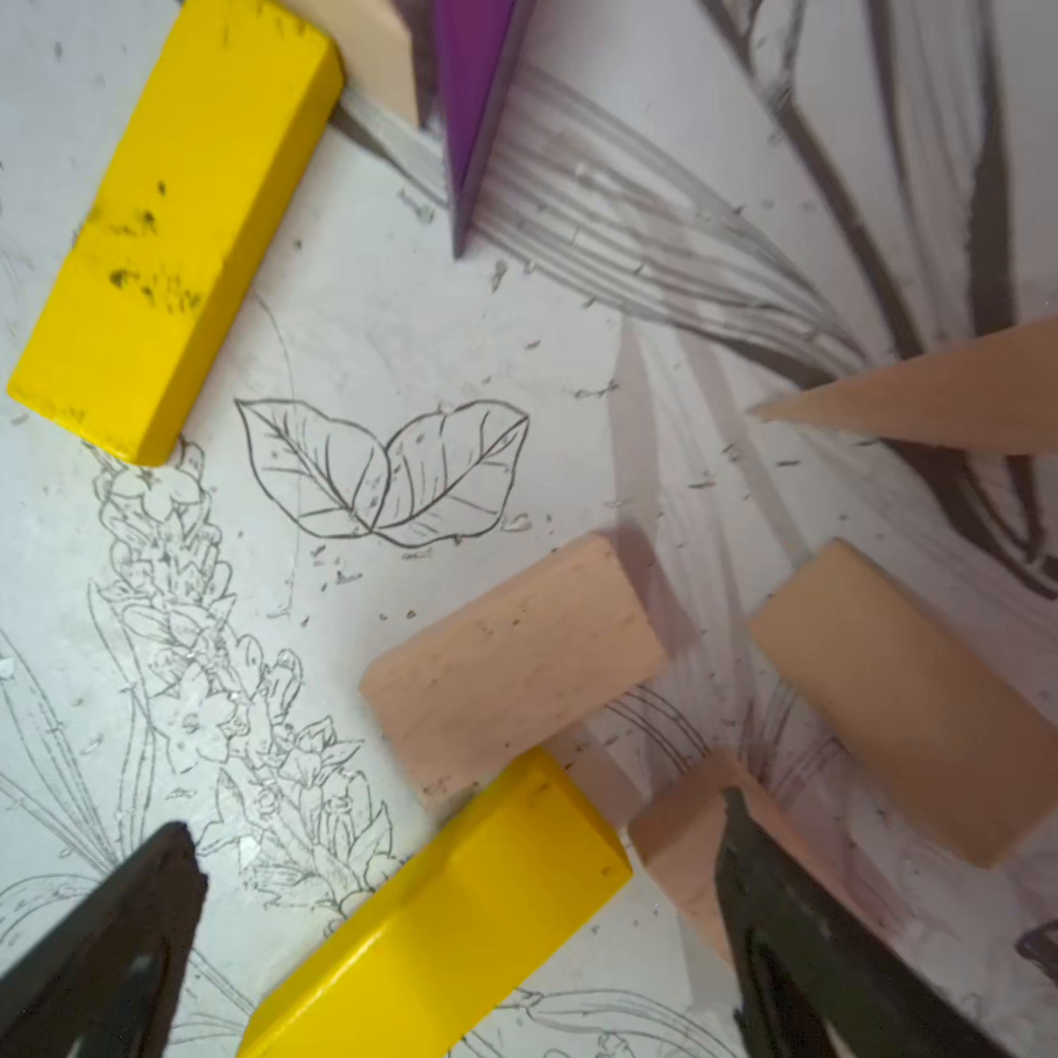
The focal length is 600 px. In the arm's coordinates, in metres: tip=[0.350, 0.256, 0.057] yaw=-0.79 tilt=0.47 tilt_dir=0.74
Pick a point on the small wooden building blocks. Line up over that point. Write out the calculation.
Small wooden building blocks: pixel (510, 659)
Where the gripper would land: (456, 777)
Gap right in the image ≈ 0.010 m
Gap up in the image ≈ 0.023 m
Image right, in the arm's axes = (cos(yaw), sin(yaw)) = (cos(-0.79), sin(-0.79)) = (0.704, -0.710)
Image up, in the arm's axes = (-sin(yaw), cos(yaw)) = (0.710, 0.704)
Move = gap right × image right + gap up × image up = 0.010 × (0.704, -0.710) + 0.023 × (0.710, 0.704) = (0.023, 0.009) m
Goal = tip + move = (0.350, 0.256) + (0.023, 0.009) = (0.373, 0.265) m
Distance to move = √(0.023² + 0.009²) = 0.025 m
Lined up before the move (within 0.02 m)? 0.025 ≥ 0.02, so no
